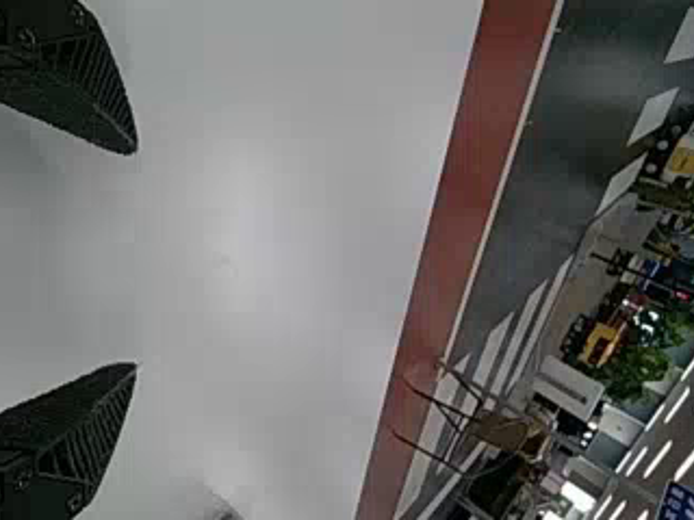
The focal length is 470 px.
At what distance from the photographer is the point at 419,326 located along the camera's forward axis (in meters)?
3.058

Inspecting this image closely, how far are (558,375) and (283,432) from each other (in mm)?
7837

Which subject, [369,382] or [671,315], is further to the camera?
[671,315]

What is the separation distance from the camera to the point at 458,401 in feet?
15.915

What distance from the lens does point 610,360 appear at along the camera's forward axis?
373.60 inches

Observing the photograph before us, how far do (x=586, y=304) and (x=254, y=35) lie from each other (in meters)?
9.707

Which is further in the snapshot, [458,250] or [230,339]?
[458,250]

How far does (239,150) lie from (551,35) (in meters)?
2.899

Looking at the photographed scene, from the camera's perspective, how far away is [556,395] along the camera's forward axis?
24.081ft

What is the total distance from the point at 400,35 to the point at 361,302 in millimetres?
234

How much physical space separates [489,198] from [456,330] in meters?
1.177

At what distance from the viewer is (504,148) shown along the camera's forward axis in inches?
111.38

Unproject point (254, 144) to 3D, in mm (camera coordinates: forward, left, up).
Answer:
(267, 53, 67)

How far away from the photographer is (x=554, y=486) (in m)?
8.989

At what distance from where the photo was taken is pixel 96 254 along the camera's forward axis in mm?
221

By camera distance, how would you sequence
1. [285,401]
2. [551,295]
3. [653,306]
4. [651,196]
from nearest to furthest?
[285,401] → [551,295] → [651,196] → [653,306]

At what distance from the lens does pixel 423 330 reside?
3.136 m

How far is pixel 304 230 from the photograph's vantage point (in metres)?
0.338

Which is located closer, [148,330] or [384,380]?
[148,330]

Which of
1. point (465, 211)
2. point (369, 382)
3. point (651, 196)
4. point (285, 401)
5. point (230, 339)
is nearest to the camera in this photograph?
point (230, 339)

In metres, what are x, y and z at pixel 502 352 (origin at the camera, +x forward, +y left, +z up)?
(5.311, -1.704, -1.022)

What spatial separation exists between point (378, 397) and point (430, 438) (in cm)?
451.9

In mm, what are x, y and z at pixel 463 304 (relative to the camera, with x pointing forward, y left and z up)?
(3532, -849, -329)
